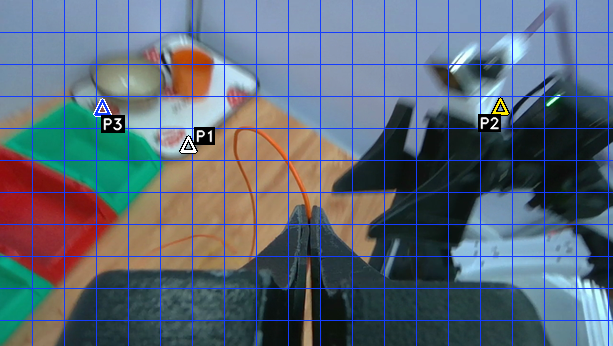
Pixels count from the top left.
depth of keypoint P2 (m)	0.635
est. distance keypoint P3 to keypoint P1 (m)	0.186
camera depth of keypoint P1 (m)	0.648
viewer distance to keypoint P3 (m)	0.627
